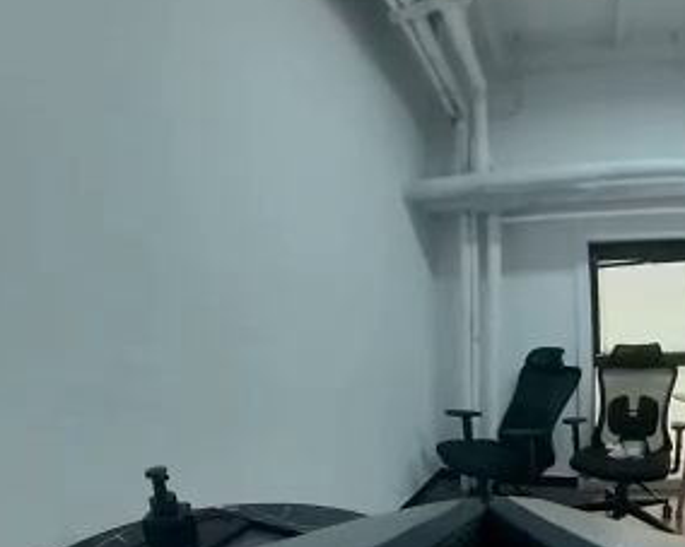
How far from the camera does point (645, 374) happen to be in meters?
1.590

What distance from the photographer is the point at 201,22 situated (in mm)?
1118

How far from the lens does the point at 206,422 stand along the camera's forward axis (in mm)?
1045

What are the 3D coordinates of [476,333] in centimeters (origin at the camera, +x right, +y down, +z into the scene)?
(84.6, 39.1, 222.2)

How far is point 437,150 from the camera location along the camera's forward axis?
8.540ft

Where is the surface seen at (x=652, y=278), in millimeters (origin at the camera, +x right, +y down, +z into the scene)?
(2111, -15, 1908)

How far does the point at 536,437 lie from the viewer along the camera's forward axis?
4.932ft

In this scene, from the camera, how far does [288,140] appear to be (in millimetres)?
1466

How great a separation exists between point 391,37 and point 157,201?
1.976 meters

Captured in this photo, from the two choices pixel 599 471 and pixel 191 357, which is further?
pixel 599 471

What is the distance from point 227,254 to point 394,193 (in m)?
1.255

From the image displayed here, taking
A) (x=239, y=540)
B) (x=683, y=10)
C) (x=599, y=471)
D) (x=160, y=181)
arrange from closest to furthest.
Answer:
(x=239, y=540), (x=160, y=181), (x=599, y=471), (x=683, y=10)

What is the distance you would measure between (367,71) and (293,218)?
109.7cm

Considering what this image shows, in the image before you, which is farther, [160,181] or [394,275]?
[394,275]

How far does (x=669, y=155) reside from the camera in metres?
1.666

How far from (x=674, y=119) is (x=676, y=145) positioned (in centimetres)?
22.0

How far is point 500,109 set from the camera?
93.51 inches

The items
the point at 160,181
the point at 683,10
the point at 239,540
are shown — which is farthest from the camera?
the point at 683,10

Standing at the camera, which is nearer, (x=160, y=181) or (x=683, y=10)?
(x=160, y=181)

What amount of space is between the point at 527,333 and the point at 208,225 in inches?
77.52

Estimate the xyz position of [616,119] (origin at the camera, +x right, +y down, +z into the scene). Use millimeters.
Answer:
(1739, -1134, 1907)

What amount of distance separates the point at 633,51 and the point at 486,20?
3.868 feet

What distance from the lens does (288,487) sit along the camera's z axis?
1240mm
